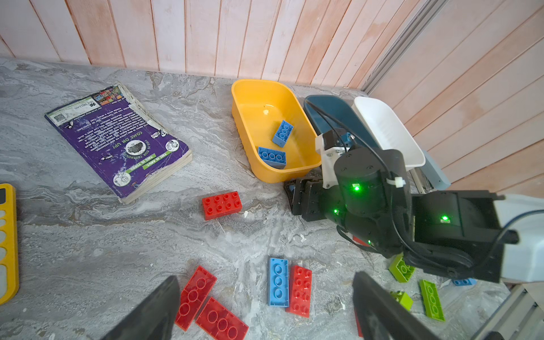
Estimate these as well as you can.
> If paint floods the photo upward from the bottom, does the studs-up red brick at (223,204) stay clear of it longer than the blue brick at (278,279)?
yes
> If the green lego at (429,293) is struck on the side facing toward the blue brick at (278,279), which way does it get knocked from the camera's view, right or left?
right
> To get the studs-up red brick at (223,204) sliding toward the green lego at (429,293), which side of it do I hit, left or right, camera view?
left
